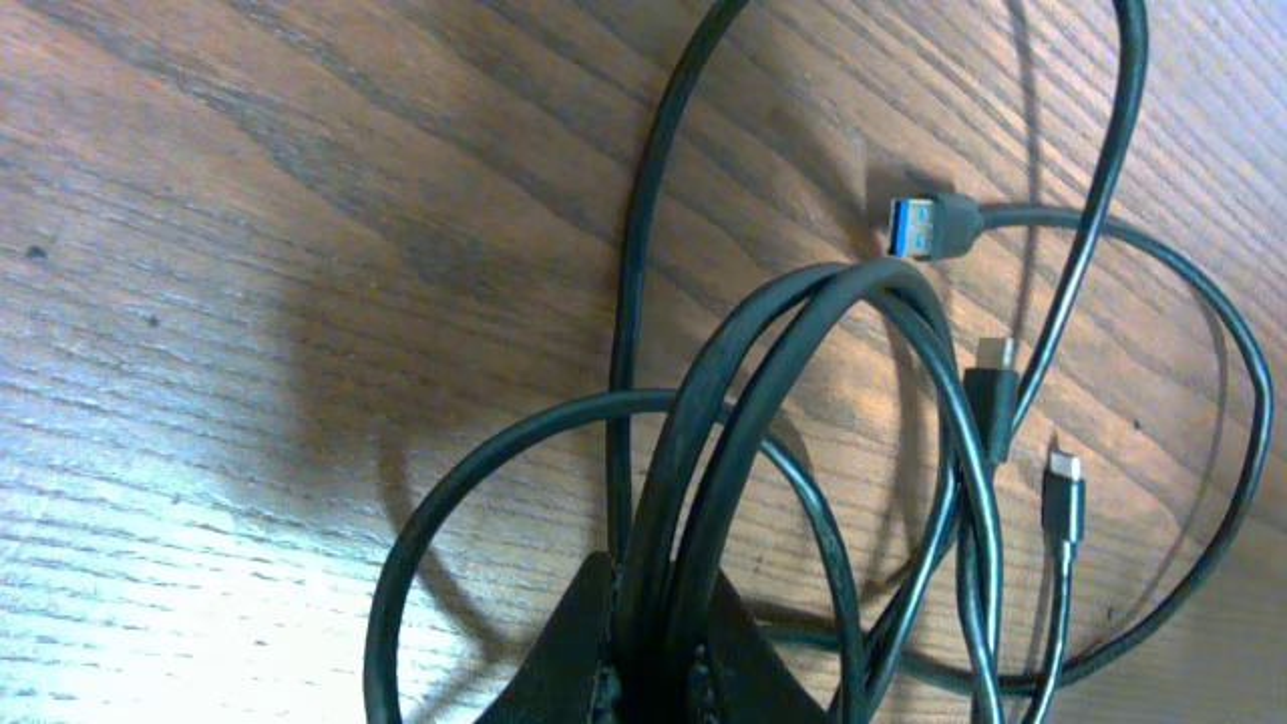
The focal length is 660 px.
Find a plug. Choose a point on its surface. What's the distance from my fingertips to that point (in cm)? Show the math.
Where the fingertips would meet: pixel (641, 594), depth ~ 9.5 cm
Plug: pixel (936, 222), depth ~ 15.1 cm
Forward = object depth - fingertip depth = 15.1 - 9.5 = 5.6 cm
Right of the fingertips ~ 6.8 cm
Down from the fingertips ~ -6.6 cm
Straight-line distance = sqrt(forward**2 + right**2 + down**2) = sqrt(5.6**2 + 6.8**2 + (-6.6)**2) = 11.0 cm
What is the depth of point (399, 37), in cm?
10.7
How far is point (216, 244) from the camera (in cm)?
10.1
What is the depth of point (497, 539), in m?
0.125
